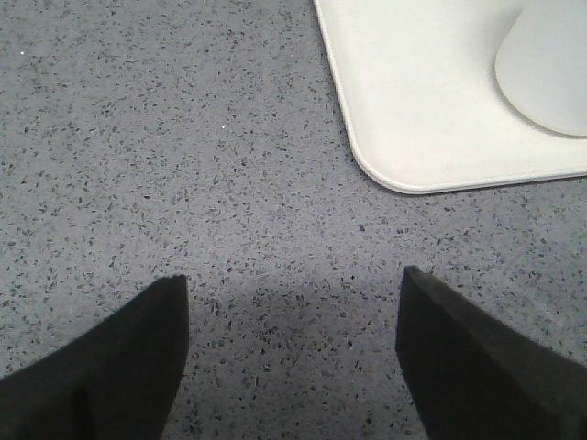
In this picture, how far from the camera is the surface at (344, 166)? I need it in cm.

I'd estimate 25.7 cm.

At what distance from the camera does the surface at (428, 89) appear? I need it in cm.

28.7 cm from the camera.

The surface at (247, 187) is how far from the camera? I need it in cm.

About 24.5 cm from the camera.

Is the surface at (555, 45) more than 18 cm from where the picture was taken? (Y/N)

Y.

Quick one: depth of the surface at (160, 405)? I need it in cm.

Estimated at 9.6 cm.

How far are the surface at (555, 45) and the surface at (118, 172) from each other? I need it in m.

Close to 0.240 m.

